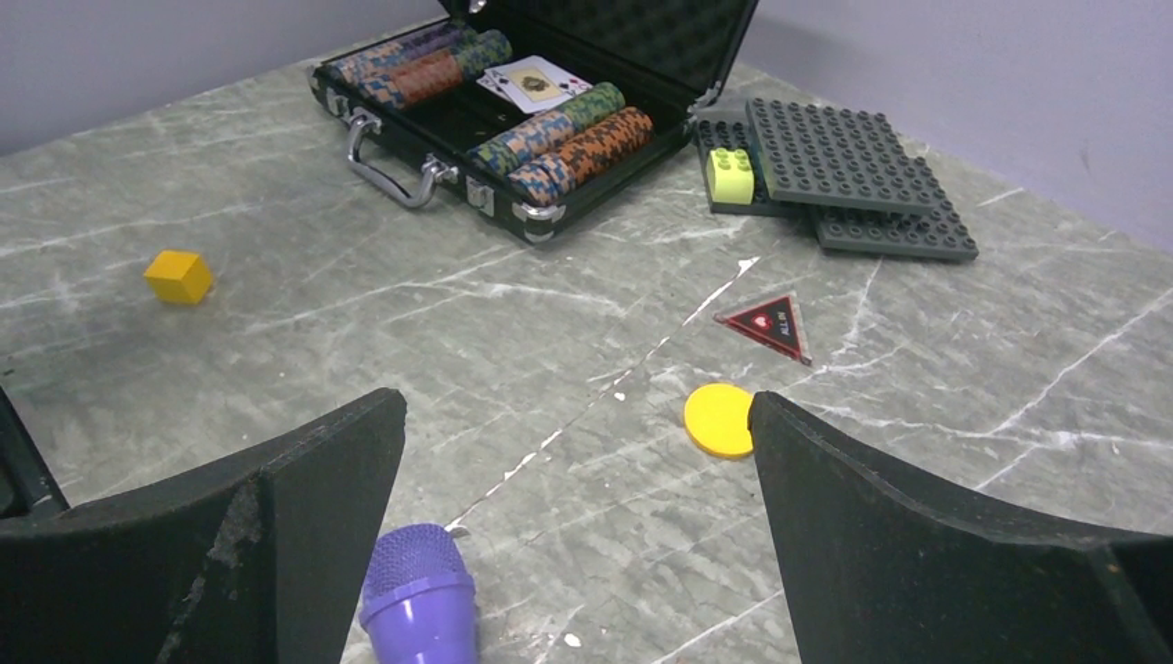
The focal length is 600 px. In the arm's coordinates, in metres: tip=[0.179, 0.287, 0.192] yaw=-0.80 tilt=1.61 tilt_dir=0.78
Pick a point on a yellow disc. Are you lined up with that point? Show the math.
Yellow disc: pixel (718, 401)
Going straight down, the gripper lands at: (568, 628)
Offset right in the image ~ 0.089 m
Offset up in the image ~ 0.131 m
Image right, in the arm's axes = (cos(yaw), sin(yaw)) = (cos(-0.80), sin(-0.80)) = (0.697, -0.717)
Image up, in the arm's axes = (-sin(yaw), cos(yaw)) = (0.717, 0.697)
Move = offset right * image right + offset up * image up = 0.089 * (0.697, -0.717) + 0.131 * (0.717, 0.697) = (0.156, 0.027) m
Goal = tip + move = (0.179, 0.287) + (0.156, 0.027) = (0.335, 0.314) m
Length of the move = sqrt(0.156**2 + 0.027**2) = 0.158 m
Lined up (within 0.02 m)? 0.158 >= 0.02, so no
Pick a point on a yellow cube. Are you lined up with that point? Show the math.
Yellow cube: pixel (177, 275)
Going straight down, the gripper lands at: (568, 628)
Offset right in the image ~ -0.258 m
Offset up in the image ~ 0.194 m
Image right, in the arm's axes = (cos(yaw), sin(yaw)) = (cos(-0.80), sin(-0.80)) = (0.697, -0.717)
Image up, in the arm's axes = (-sin(yaw), cos(yaw)) = (0.717, 0.697)
Move = offset right * image right + offset up * image up = -0.258 * (0.697, -0.717) + 0.194 * (0.717, 0.697) = (-0.041, 0.320) m
Goal = tip + move = (0.179, 0.287) + (-0.041, 0.320) = (0.138, 0.607) m
Length of the move = sqrt((-0.041)**2 + 0.320**2) = 0.323 m
Lined up (within 0.02 m)? 0.323 >= 0.02, so no
